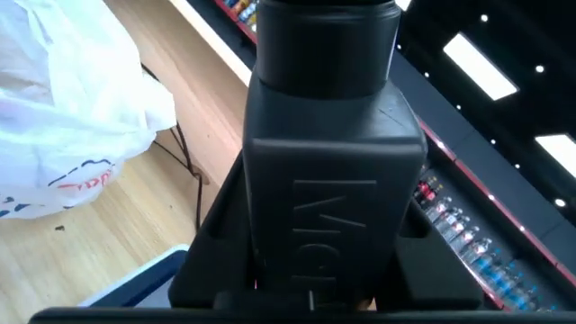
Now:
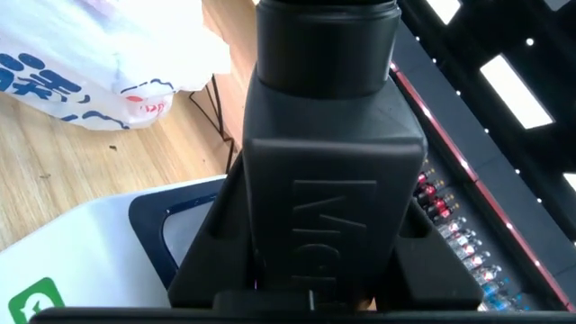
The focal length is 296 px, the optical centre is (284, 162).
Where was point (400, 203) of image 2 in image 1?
on the gripper
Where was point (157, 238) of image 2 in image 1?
out of view
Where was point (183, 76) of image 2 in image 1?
[121, 145]
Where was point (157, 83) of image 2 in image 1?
[89, 164]
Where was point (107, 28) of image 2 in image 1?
[17, 128]
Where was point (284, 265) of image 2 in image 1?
on the gripper
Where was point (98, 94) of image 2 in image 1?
[22, 193]
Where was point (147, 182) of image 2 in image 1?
[103, 254]
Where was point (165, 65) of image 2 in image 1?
[96, 143]
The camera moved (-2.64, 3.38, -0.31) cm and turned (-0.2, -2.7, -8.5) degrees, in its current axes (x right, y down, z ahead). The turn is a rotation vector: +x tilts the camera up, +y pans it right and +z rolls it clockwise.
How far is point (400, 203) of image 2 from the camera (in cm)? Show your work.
Match in image 1: it moves with the camera, so can't triangulate
Depth by eye: about 6.2 cm
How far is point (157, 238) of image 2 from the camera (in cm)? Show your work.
Match in image 1: out of view, so can't triangulate
Depth by eye: about 11.6 cm
